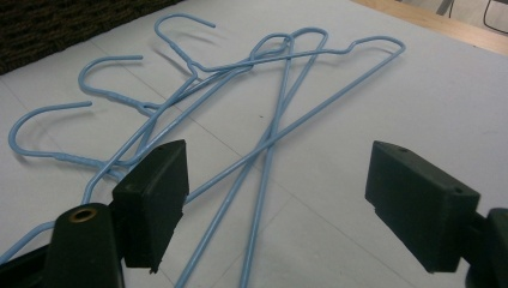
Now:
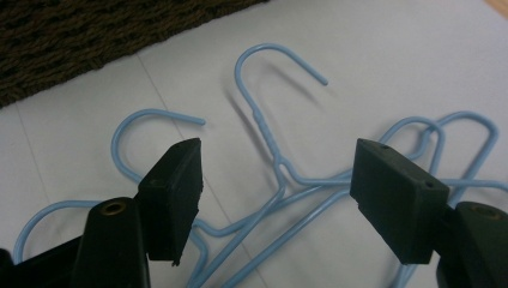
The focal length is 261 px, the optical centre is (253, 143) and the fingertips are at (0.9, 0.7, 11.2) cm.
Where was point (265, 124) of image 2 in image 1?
[178, 48]
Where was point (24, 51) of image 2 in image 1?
[9, 30]
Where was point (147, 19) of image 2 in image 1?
[94, 13]
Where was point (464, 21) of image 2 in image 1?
out of view
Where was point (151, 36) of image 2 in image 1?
[98, 25]
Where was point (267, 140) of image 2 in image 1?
[181, 55]
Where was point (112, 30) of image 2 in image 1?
[69, 19]
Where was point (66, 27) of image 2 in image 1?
[38, 14]
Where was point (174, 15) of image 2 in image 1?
[111, 10]
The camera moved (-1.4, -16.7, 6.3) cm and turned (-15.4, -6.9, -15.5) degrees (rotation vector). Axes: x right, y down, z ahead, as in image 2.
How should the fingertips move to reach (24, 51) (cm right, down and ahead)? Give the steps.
Match in image 1: (9, 30)
Lens distortion: small
Without the rotation = (9, 30) rotated by (15.4, 6.9, 15.5) degrees = (72, -117)
Disparity in y = -117 - 51 = -168 px
Pixels from centre = -117 - 143 = -260 px
Depth = (focal length * move down - pixels from centre * move ahead) / disparity = (261 * (-16.7) - (-260) * 6.3) / (-168) = (-4358.7 - (-1638)) / (-168) = -2720.7 / (-168) = 16.2 cm
Right of the camera = (x - centre x) * depth / focal length = (24 - 253) * 16.2 / 261 = -14.2 cm
Down from the camera = (y - centre y) * depth / focal length = (51 - 143) * 16.2 / 261 = -5.7 cm
From the fingertips = (right, down, depth) - fingertips = (-14.2, -5.7, 16.2) - (0.9, 0.7, 11.2) = (-15.1, -6.4, 5.0) cm
Between the fingers? no
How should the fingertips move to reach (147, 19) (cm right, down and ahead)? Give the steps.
Match in image 1: (94, 13)
Lens distortion: small
Without the rotation = (94, 13) rotated by (15.4, 6.9, 15.5) degrees = (161, -121)
Disparity in y = -121 - 19 = -140 px
Pixels from centre = -121 - 143 = -264 px
Depth = (focal length * move down - pixels from centre * move ahead) / disparity = (261 * (-16.7) - (-264) * 6.3) / (-140) = (-4358.7 - (-1663.2)) / (-140) = -2695.5 / (-140) = 19.3 cm
Right of the camera = (x - centre x) * depth / focal length = (147 - 253) * 19.3 / 261 = -7.8 cm
Down from the camera = (y - centre y) * depth / focal length = (19 - 143) * 19.3 / 261 = -9.2 cm
From the fingertips = (right, down, depth) - fingertips = (-7.8, -9.2, 19.3) - (0.9, 0.7, 11.2) = (-8.7, -9.9, 8.1) cm
Between the fingers? no
